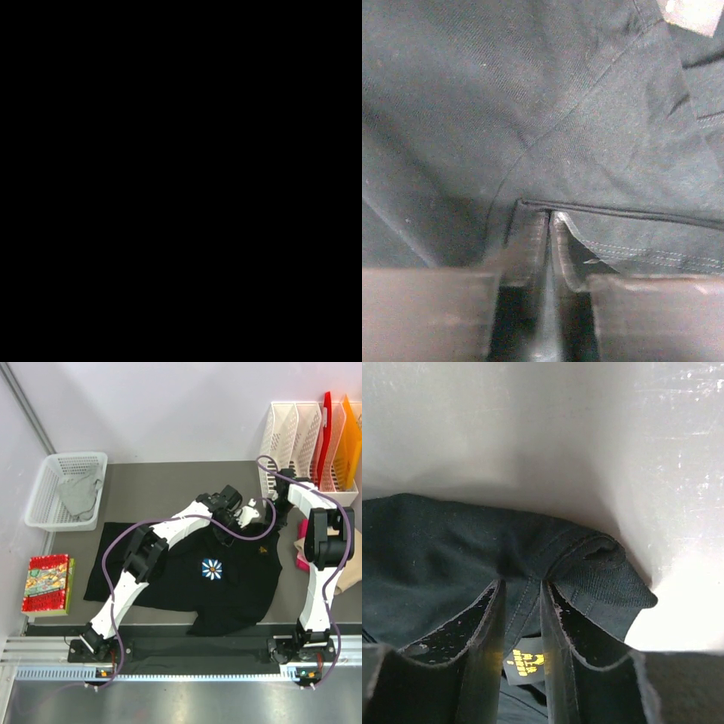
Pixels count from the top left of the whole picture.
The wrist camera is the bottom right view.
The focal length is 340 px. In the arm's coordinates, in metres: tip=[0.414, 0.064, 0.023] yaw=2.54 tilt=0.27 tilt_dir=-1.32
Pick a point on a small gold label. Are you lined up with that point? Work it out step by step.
Small gold label: pixel (525, 663)
Where the gripper would land: (524, 582)
Gap right in the picture ~ 0.000 m
Gap up in the picture ~ -0.076 m
Picture right, in the arm's axes = (cos(yaw), sin(yaw)) = (cos(2.54), sin(2.54)) = (-0.824, 0.566)
Picture up, in the arm's axes = (-sin(yaw), cos(yaw)) = (-0.566, -0.824)
Move = gap right * picture right + gap up * picture up = 0.000 * (-0.824, 0.566) + (-0.076) * (-0.566, -0.824) = (0.043, 0.063) m
New position = tip + move = (0.414, 0.064) + (0.043, 0.063) = (0.457, 0.127) m
Length of the move = sqrt(0.043**2 + 0.063**2) = 0.076 m
Lined up (within 0.02 m)? 0.076 >= 0.02, so no
